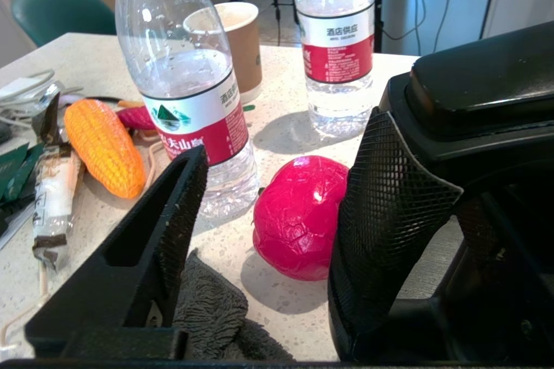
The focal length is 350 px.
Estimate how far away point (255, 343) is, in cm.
20.4
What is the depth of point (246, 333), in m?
0.21
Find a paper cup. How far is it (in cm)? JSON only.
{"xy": [237, 11], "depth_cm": 38.8}
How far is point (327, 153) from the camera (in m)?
0.34
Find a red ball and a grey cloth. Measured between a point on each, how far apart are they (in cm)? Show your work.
Red ball: pixel (297, 204), depth ≈ 21.0 cm
Grey cloth: pixel (229, 338), depth ≈ 20.2 cm
Offset in the image plane ≈ 8.6 cm
Depth offset = 21.0 − 20.2 = 0.8 cm
Total distance = √(offset in the image plane² + depth offset²) = √(8.6² + 0.8²) = 8.6 cm
